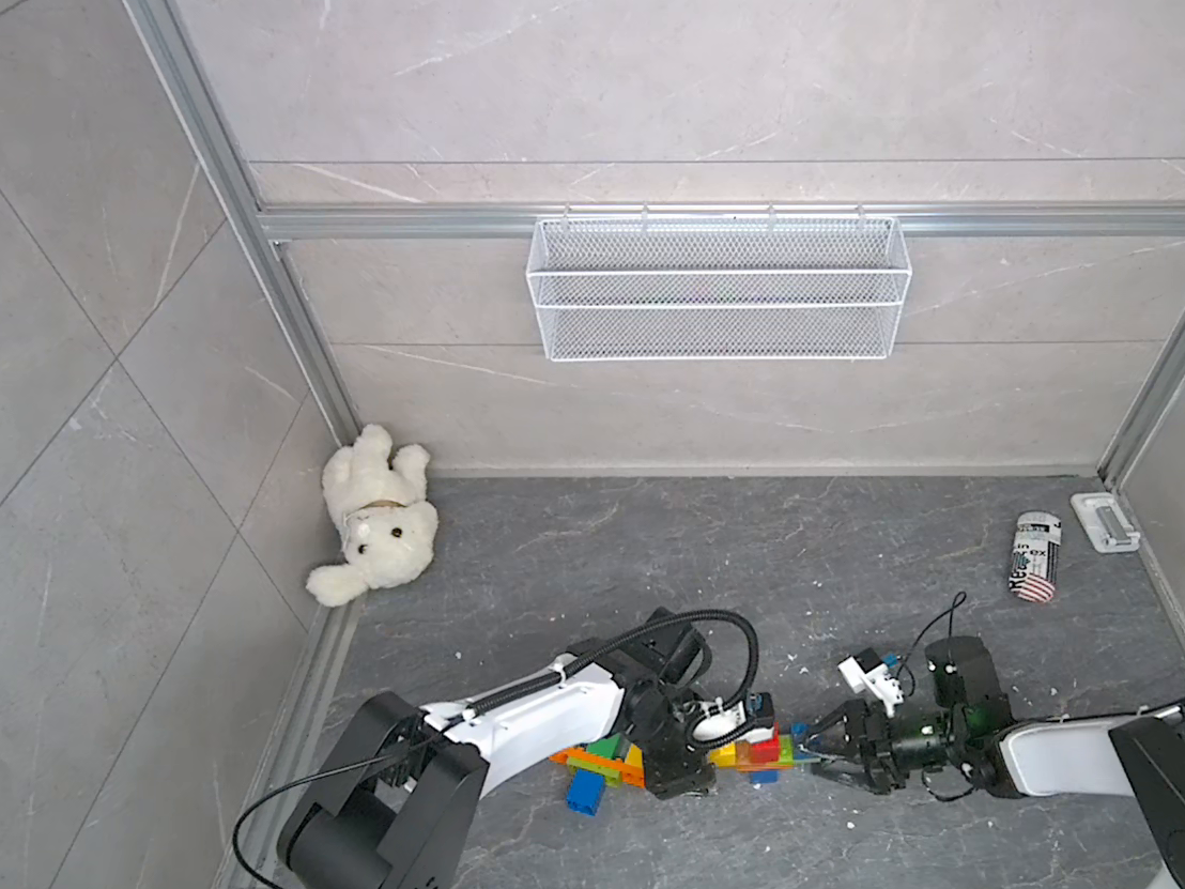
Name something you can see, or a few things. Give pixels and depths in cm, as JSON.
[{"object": "flag pattern can", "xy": [1036, 532], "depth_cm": 111.2}, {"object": "white teddy bear", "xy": [376, 497], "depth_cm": 109.3}, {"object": "white wire mesh basket", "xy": [834, 299], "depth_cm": 95.5}]
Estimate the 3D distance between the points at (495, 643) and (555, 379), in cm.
39.4
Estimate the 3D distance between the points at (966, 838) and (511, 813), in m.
0.52
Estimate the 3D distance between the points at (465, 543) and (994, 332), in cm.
81.0
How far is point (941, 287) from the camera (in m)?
1.02
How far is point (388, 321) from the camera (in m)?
1.06
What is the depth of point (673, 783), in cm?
78.9
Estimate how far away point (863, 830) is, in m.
0.88
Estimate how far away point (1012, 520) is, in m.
1.16
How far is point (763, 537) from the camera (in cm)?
115.3
